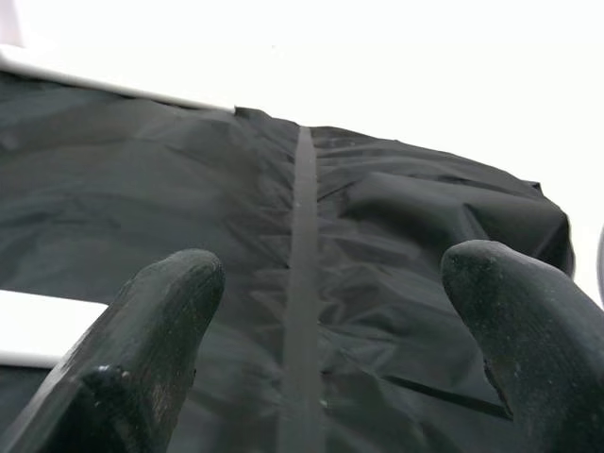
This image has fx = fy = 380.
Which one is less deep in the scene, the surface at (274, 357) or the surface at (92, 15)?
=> The surface at (274, 357)
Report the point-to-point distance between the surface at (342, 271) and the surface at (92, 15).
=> 53.7 centimeters
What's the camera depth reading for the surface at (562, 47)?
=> 54.0 centimeters
